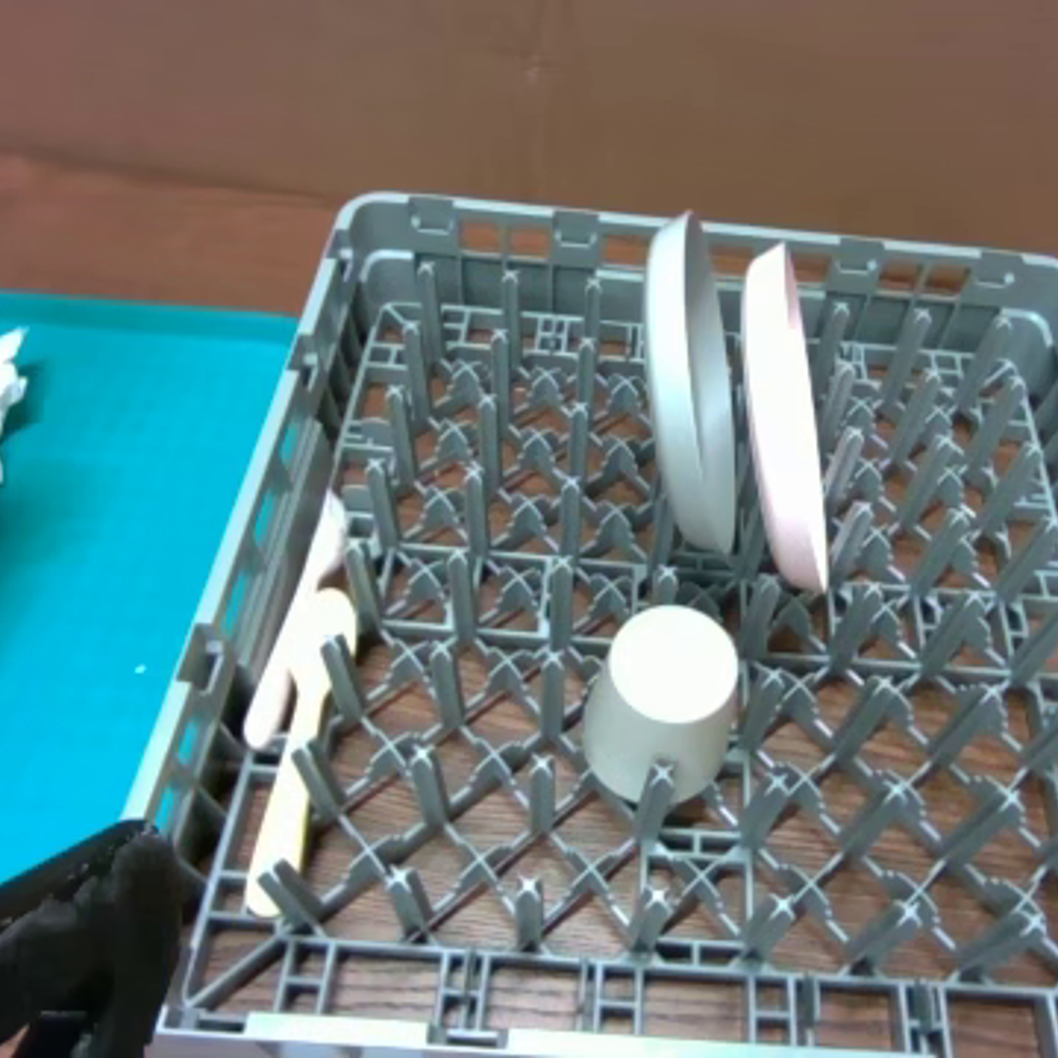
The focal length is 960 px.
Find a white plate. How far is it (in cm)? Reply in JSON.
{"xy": [686, 365], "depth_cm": 43.1}
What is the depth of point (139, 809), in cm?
38.6
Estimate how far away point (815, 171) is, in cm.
69.9
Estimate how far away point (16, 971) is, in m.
0.071
